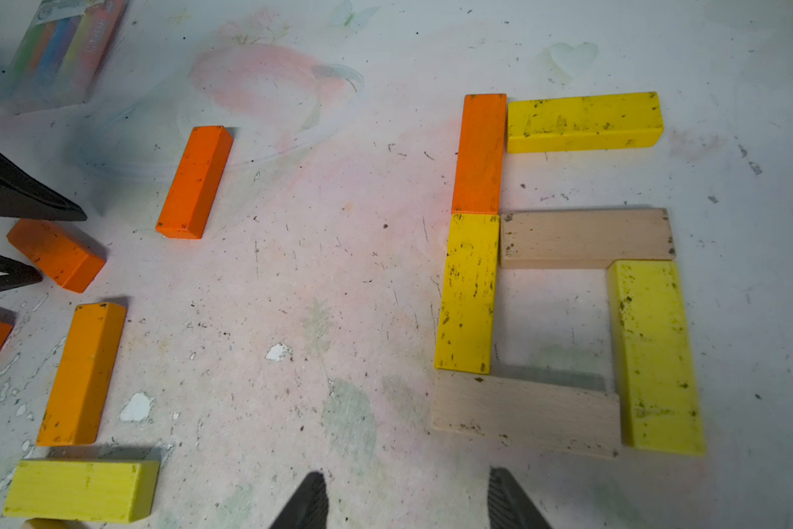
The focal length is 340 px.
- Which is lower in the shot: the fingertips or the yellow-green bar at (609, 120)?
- The fingertips.
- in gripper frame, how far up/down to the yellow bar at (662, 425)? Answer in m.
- 0.035 meters down.
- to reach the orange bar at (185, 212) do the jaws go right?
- No.
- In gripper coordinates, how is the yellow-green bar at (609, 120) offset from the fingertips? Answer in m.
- 0.131 meters to the right, 0.082 meters up, 0.173 meters forward.
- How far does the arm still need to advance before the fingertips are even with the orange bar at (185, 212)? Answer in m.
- Approx. 0.185 meters.
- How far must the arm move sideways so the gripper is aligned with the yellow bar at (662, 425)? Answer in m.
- 0.122 meters to the right.
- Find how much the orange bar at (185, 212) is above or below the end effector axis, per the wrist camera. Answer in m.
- 0.024 meters up.
